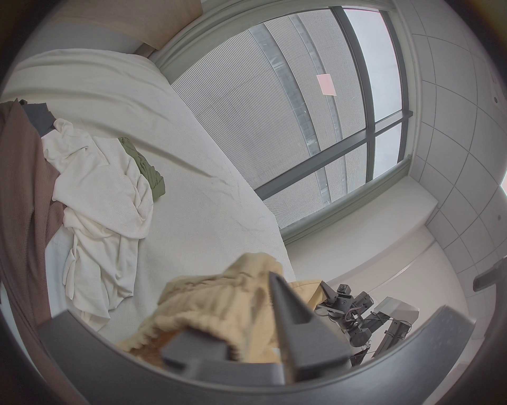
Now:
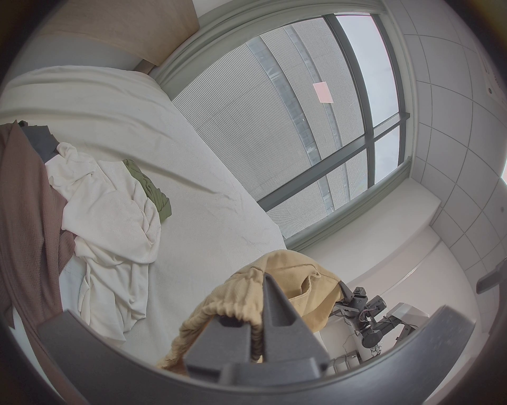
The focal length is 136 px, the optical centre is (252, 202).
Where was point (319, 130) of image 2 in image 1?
[320, 120]
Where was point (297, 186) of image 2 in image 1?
[295, 176]
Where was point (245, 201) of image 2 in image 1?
[242, 188]
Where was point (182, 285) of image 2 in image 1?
[173, 265]
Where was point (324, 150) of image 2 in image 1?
[324, 143]
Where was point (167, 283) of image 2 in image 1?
[158, 261]
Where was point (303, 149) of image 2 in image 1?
[302, 141]
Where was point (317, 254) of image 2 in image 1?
[311, 245]
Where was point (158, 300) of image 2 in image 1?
[147, 279]
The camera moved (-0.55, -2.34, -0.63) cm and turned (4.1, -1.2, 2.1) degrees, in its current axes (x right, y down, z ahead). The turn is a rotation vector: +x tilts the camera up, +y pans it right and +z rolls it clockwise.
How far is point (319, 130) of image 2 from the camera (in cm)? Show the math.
In image 1: (320, 120)
Lens distortion: too large to triangulate
Depth ≈ 121.5 cm
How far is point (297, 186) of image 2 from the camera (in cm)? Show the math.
In image 1: (295, 176)
Lens distortion: small
With the camera's turn undone = (295, 176) rotated by (-4.1, 1.2, -2.1) degrees = (297, 184)
Disparity in y = 184 - 186 = -2 px, too small to triangulate
Depth ≈ 144.8 cm
